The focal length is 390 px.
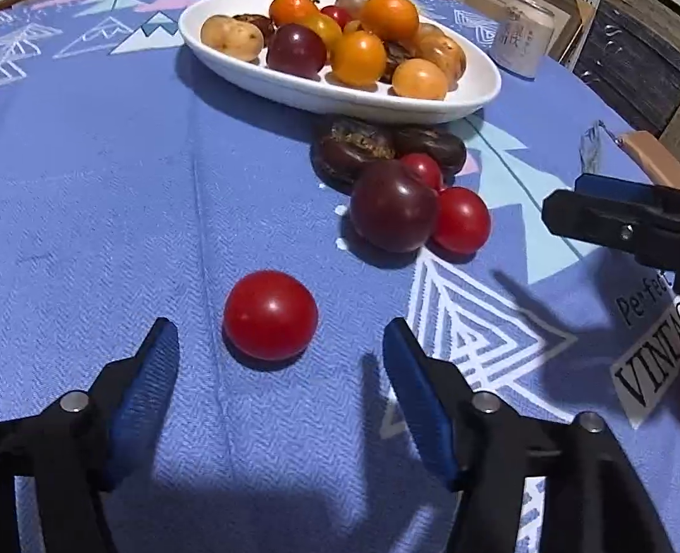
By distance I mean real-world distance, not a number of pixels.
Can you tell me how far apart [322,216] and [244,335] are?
0.264 ft

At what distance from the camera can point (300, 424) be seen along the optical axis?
0.403ft

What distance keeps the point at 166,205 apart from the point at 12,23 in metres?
0.427

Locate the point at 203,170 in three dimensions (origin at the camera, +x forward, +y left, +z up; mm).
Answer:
(180, 68, 52)

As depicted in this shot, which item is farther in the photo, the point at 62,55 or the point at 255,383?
the point at 62,55

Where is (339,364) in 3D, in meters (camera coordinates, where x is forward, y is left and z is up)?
(0.139, 0.000, -0.032)

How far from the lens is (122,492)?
0.093m

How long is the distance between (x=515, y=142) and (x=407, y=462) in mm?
249

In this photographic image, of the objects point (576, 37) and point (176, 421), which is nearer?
point (176, 421)

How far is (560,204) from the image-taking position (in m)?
0.137

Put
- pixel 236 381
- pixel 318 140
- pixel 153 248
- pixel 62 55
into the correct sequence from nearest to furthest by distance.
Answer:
pixel 236 381 → pixel 153 248 → pixel 318 140 → pixel 62 55

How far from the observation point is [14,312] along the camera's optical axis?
11.3 cm

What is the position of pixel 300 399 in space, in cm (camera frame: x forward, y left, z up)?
(12.8, 1.2, -4.2)

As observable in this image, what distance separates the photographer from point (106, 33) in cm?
26.6

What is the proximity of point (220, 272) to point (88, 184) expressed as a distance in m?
0.088

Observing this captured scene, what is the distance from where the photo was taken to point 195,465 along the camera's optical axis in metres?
0.106

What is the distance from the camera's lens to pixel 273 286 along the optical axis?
0.391 feet

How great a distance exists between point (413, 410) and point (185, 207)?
0.130 metres

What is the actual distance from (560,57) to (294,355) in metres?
1.296

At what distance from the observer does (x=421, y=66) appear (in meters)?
0.227

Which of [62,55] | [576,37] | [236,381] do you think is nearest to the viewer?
[236,381]

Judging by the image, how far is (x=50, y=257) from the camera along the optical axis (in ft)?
0.431
